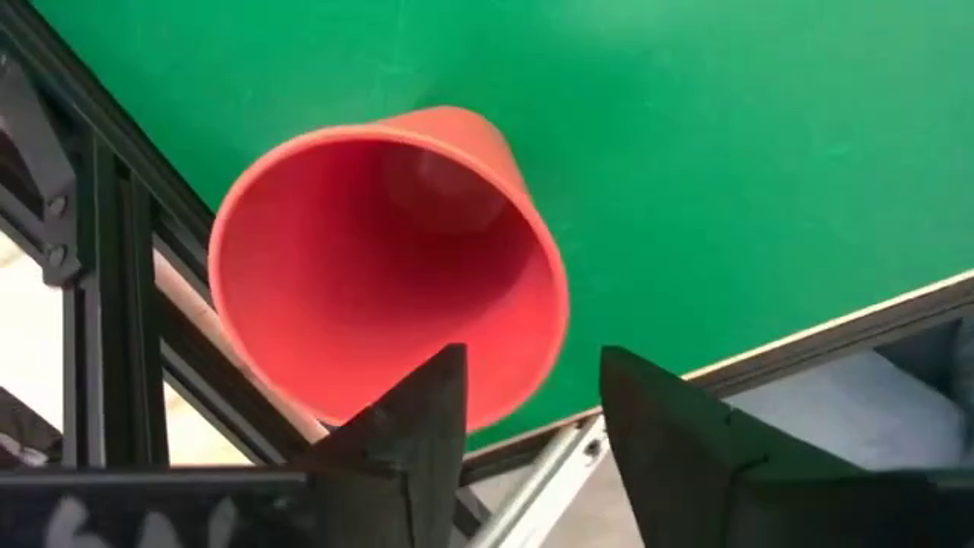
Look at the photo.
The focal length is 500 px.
[INFO] depth reading for the small orange-red plastic cup (centimetres): 22
[INFO] the small orange-red plastic cup lateral side: left
